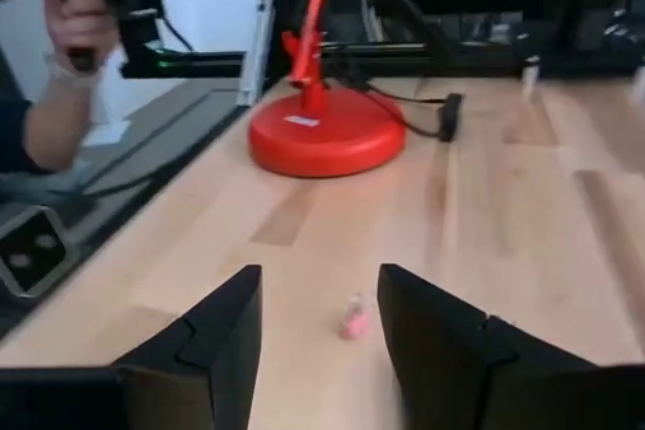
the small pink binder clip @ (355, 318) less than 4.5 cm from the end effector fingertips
no

